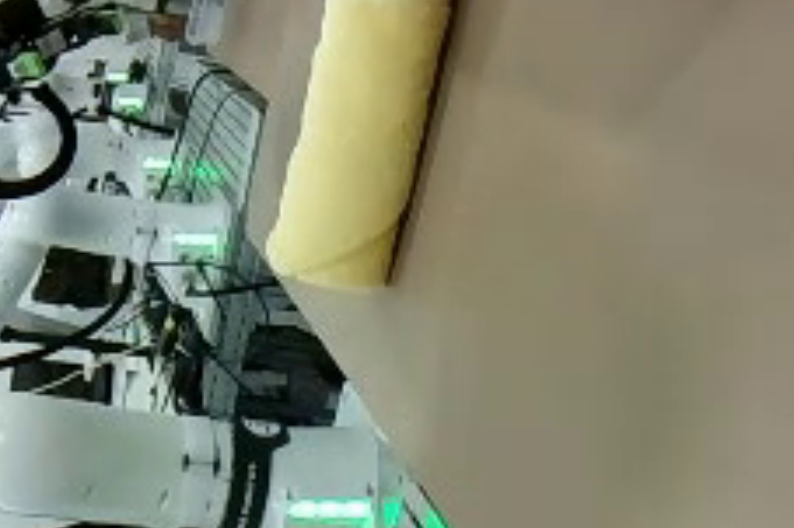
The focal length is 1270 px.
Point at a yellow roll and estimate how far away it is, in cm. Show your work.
Pixel: (362, 120)
Opposite edges: (304, 104), (423, 133)
Apparent span = sqrt((423 - 304)**2 + (133 - 104)**2) = 122 px
Real span ~ 7.7 cm
Depth = focal length * real span / apparent span = 1270 * 7.7 / 122 = 80.2 cm
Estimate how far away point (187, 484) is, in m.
1.16
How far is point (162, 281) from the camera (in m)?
2.35
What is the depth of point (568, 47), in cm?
60.4
